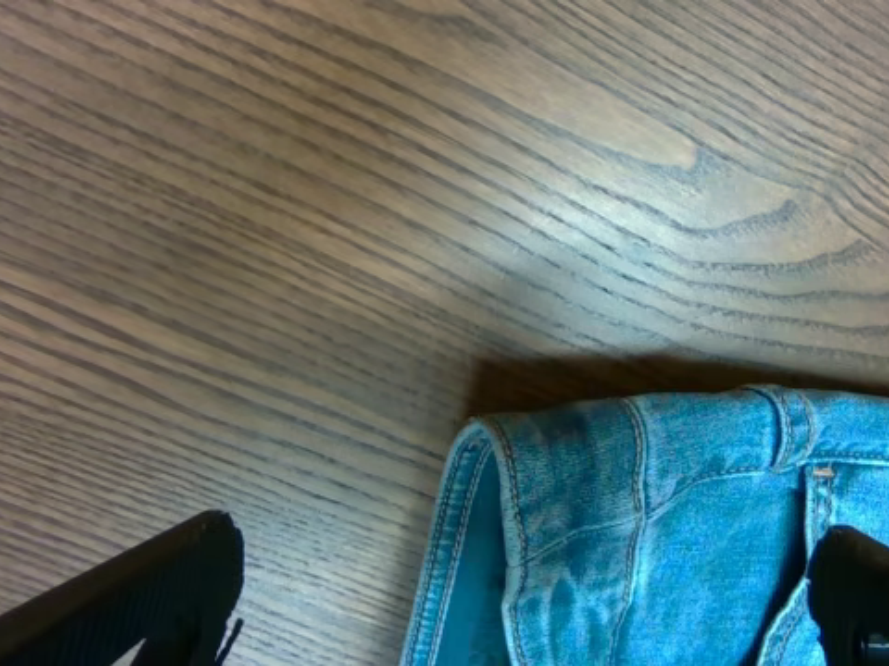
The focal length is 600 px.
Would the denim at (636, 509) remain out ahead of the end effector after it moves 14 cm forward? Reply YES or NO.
NO

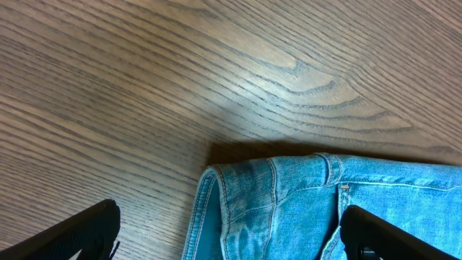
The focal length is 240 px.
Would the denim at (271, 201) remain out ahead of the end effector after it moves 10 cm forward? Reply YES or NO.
NO

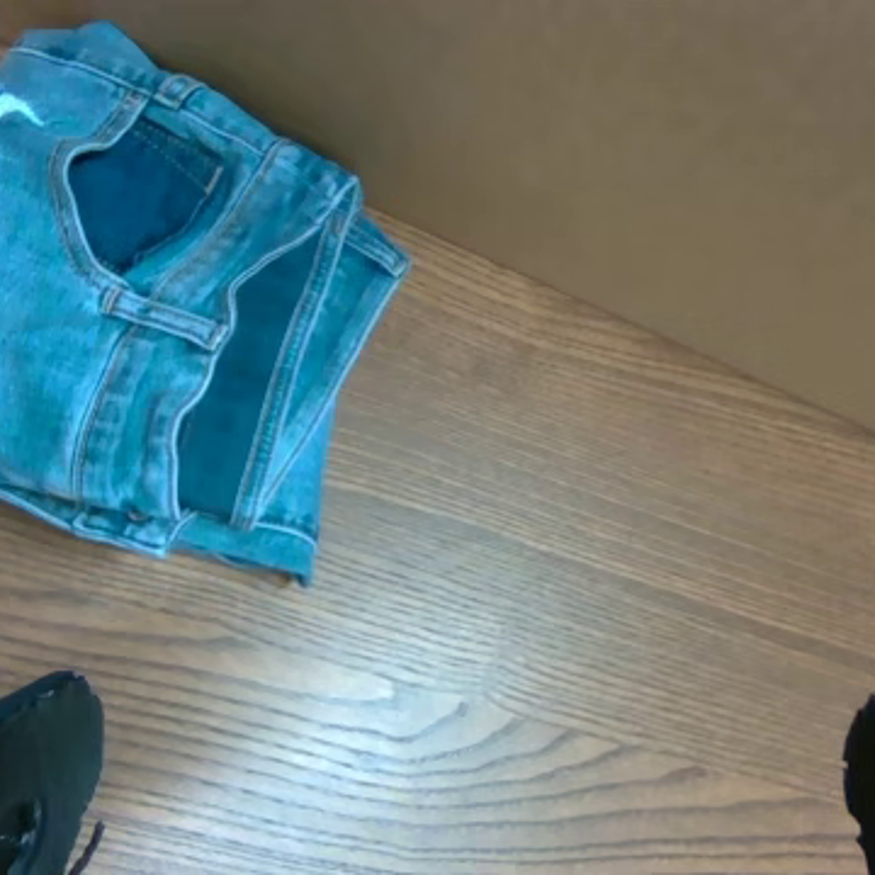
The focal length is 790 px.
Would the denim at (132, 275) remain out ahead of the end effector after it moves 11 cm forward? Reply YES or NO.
YES

